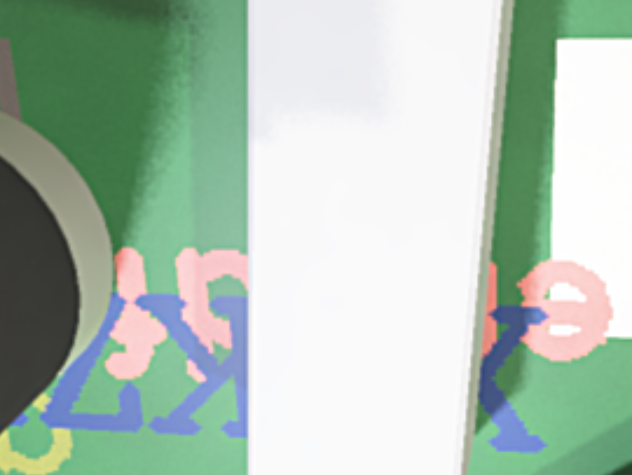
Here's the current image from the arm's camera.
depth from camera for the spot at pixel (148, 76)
about 19.9 cm

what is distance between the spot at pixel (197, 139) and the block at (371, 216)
about 5.1 cm

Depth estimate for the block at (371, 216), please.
about 16.1 cm

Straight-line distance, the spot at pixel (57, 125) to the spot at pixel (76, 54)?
about 1.4 cm

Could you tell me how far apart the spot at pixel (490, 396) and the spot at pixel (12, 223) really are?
about 9.0 cm

